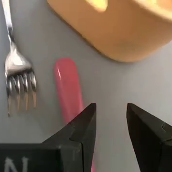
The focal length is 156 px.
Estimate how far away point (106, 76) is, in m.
0.144
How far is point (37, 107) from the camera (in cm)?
12.1
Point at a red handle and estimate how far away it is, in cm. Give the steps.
Location: (68, 86)
Edges: (57, 92), (80, 87)
Size in the image = √((80 - 57)² + (92 - 87)²) = 24 px
Physical size ≈ 2.0 cm
Distance = focal length × physical size / size in the image = 156 × 2.0 / 24 = 13.0 cm
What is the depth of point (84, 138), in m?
0.061
